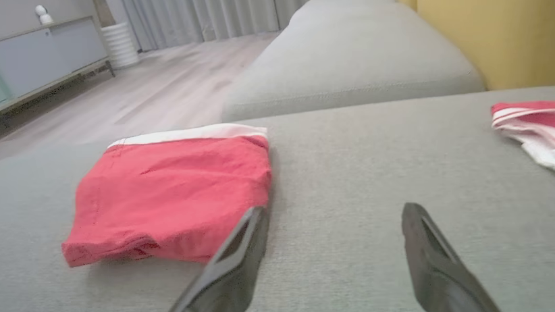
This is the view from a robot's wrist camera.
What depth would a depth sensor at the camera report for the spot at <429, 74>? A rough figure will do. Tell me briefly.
0.6 m from the camera.
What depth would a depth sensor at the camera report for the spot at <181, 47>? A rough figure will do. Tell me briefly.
4.0 m from the camera.
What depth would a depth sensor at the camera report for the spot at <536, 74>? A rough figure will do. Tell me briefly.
0.5 m from the camera.
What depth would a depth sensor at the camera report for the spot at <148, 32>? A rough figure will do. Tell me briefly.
4.1 m from the camera.
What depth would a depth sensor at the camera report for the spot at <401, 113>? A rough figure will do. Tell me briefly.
0.4 m from the camera.
